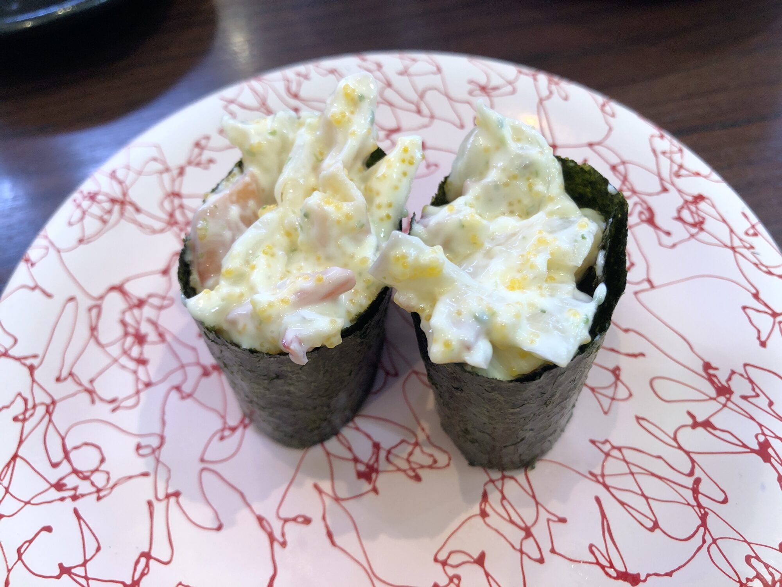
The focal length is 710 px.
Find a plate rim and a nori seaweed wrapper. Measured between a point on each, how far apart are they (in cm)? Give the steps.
Plate rim: at (350, 54), depth ≈ 16.8 cm
Nori seaweed wrapper: at (549, 386), depth ≈ 10.3 cm
Difference in the image plane ≈ 7.7 cm
Depth difference = 16.8 - 10.3 = 6.5 cm
Total distance = sqrt(difference in the image plane^2 + depth difference^2) = sqrt(7.7^2 + 6.5^2) = 10.1 cm
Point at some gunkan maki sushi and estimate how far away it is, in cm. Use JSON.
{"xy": [298, 261], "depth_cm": 10.8}
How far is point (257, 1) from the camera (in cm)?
21.5
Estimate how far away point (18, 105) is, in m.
0.190
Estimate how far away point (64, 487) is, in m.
0.117
